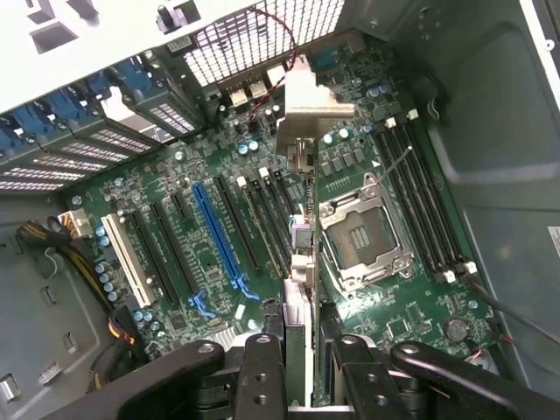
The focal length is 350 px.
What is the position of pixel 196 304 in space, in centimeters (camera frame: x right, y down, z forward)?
(-7.2, 7.9, 30.1)

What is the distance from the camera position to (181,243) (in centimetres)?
31.0

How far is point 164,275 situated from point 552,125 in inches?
11.62

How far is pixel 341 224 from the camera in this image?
308 mm

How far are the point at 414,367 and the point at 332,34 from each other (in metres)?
0.253

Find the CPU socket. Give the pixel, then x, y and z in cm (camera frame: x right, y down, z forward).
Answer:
(363, 236), at (7.6, 2.0, 30.9)

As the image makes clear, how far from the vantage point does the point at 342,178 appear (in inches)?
12.13

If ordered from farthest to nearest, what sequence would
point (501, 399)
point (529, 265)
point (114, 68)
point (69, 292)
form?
1. point (69, 292)
2. point (529, 265)
3. point (114, 68)
4. point (501, 399)

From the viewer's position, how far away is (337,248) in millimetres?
309

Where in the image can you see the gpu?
[299, 262]

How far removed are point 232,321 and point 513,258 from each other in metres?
0.237

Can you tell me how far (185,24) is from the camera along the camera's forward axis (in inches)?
6.13

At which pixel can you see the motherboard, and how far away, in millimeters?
(201, 262), 311 millimeters

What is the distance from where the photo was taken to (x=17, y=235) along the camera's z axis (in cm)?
24.5

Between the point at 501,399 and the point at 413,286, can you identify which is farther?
the point at 413,286

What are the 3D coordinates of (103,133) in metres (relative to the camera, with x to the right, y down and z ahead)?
(-0.111, -0.051, 0.217)

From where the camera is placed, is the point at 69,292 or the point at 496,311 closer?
the point at 69,292

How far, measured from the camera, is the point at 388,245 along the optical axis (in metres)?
0.310

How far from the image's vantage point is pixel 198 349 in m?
0.102

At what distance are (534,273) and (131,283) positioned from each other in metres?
0.316
